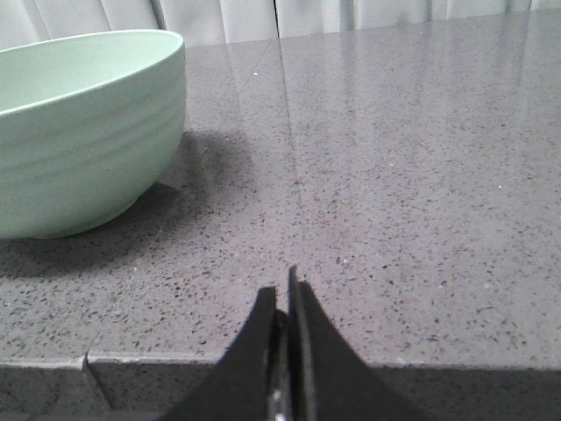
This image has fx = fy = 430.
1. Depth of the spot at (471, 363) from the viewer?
Somewhere near 0.164 metres.
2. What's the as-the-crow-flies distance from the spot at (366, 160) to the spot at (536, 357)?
Just about 0.178 metres.
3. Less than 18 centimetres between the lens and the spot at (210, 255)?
no
